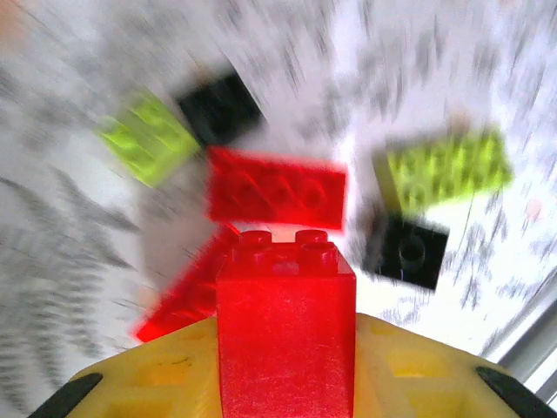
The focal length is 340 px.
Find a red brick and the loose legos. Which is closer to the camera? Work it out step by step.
Red brick: at (285, 279), depth ≈ 7.3 cm
Loose legos: at (277, 187), depth ≈ 15.8 cm
Comparison: 7.3 < 15.8
Answer: red brick
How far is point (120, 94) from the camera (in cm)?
17.3
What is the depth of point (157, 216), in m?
0.171
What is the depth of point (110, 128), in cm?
15.5
